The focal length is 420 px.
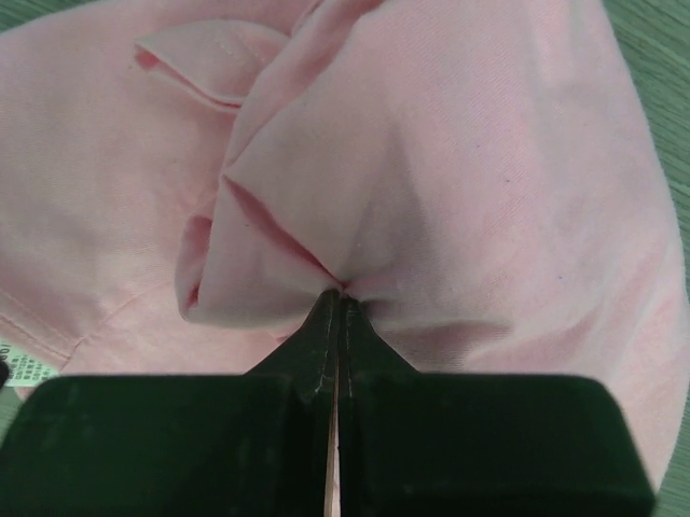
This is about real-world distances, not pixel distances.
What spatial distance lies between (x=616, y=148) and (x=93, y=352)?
8.18 inches

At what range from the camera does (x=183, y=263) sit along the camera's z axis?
15.0 centimetres

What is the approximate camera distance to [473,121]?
0.371ft

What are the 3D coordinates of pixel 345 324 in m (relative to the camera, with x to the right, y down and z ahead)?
(0.000, 0.018, 0.113)

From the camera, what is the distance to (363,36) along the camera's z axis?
105mm

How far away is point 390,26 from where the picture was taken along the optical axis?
10.4cm

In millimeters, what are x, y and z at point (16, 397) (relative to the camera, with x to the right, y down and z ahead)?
(-138, 59, 174)

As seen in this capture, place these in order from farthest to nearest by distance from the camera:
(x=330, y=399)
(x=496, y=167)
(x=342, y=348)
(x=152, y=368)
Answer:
(x=152, y=368) > (x=496, y=167) > (x=342, y=348) > (x=330, y=399)

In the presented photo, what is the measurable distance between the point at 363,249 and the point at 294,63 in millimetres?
57

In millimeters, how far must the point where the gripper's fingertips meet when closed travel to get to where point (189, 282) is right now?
54

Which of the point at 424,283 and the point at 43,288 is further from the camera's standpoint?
the point at 43,288

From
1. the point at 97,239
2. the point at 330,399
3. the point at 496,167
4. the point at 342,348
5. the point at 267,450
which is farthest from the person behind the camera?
the point at 97,239

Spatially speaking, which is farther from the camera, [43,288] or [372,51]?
[43,288]

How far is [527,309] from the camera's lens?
131 millimetres

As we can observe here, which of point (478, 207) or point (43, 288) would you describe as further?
point (43, 288)

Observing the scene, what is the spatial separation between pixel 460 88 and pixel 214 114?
0.080m

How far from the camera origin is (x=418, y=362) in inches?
5.43

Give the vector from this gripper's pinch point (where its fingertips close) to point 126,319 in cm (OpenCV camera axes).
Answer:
(-8.4, 0.6, 1.6)

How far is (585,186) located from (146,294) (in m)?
0.161

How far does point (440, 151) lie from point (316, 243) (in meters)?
0.046

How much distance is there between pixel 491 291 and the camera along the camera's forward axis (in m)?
0.125

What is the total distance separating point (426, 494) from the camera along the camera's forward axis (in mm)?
29

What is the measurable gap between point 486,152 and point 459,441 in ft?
0.327

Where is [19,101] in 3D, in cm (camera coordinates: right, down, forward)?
(-10.5, -5.0, 13.5)

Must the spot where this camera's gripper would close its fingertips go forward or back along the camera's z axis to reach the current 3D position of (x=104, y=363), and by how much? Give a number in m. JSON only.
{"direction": "forward", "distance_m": 0.022}

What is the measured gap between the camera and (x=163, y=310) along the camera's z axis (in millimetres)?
165

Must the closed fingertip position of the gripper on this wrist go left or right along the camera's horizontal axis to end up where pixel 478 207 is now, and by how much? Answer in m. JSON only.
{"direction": "right", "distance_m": 0.040}
